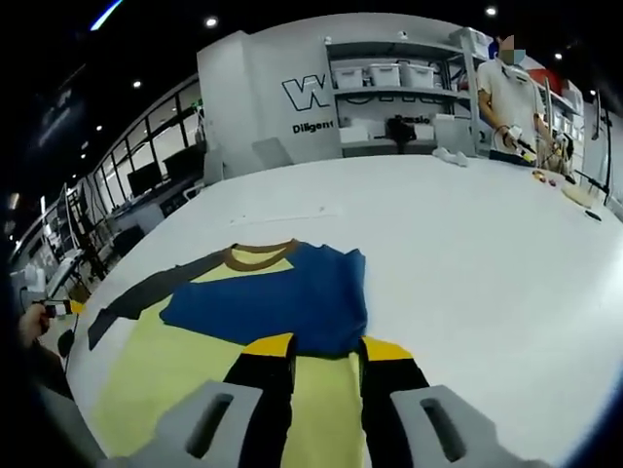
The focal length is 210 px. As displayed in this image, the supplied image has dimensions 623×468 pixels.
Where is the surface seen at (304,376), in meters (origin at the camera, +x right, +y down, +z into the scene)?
(-0.017, 0.119, 0.157)

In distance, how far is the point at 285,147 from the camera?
7.889 ft

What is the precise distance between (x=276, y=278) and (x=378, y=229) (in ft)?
0.615

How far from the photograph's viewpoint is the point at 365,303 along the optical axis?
220 mm

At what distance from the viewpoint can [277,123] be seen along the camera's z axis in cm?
222.5

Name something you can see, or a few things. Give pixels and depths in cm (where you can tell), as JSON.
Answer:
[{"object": "garment", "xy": [195, 351], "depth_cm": 18.4}, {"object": "blue panel", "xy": [278, 297], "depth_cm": 24.1}, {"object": "person", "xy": [508, 92]}]

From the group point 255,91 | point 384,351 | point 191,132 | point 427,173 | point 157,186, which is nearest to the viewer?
point 384,351

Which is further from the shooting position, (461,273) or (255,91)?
(255,91)

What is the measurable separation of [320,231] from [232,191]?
573 millimetres

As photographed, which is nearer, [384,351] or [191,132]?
[384,351]

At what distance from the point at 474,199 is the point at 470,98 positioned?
198.5cm

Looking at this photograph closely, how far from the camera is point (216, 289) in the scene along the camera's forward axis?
0.271 metres

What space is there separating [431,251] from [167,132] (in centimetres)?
438.9

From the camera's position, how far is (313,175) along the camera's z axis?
71.6 cm

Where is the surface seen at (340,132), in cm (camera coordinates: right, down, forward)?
(16.6, -106.4, 173.8)

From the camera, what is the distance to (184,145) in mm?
2733

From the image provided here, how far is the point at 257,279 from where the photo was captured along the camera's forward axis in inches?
10.95

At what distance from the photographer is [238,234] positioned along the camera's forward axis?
0.420 metres
